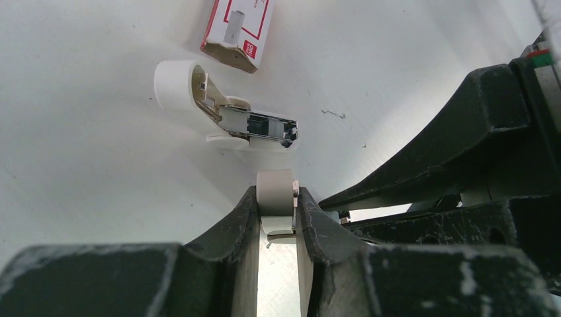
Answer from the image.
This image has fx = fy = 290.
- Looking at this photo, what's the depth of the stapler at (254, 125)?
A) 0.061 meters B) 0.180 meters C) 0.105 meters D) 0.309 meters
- B
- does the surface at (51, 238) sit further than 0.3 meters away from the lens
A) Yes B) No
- B
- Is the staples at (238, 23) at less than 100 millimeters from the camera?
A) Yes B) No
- B
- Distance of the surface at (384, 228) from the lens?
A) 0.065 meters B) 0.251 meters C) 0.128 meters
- C
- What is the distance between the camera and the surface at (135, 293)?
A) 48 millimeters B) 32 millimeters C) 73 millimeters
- B
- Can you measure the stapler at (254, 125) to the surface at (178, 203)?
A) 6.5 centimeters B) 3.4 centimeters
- A
